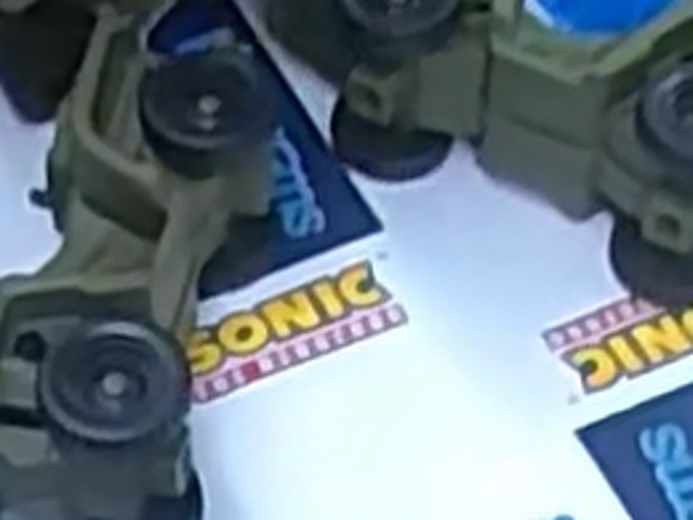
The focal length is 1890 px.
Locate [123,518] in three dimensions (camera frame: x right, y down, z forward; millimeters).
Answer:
(-68, 79, 574)

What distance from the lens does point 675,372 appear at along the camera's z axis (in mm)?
640

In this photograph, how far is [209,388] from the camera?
631mm

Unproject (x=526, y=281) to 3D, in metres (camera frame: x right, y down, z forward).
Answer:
(0.063, 0.008, 0.662)

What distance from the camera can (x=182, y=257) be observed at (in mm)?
603

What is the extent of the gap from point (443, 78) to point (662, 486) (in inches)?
6.31

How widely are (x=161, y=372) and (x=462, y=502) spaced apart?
4.63 inches

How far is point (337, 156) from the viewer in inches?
27.22

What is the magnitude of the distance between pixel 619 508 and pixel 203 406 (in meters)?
0.139

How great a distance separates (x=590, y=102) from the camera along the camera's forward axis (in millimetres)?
635

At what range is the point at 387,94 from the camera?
2.174 feet

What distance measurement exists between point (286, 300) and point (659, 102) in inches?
5.59

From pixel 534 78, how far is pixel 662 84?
4.2cm

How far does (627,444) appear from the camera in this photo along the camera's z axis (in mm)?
620

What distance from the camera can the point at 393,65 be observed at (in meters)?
0.652

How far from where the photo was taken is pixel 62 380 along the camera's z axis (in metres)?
0.542

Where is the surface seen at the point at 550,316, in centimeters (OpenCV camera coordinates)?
(7.0, 1.9, 65.2)

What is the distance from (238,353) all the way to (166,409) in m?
0.106
